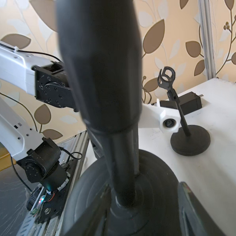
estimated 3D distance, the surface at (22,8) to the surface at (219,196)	0.837 meters
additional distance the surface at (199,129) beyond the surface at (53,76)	0.097 meters
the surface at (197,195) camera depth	0.244 meters
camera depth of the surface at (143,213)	0.118 meters
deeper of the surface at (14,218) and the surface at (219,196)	The surface at (14,218)
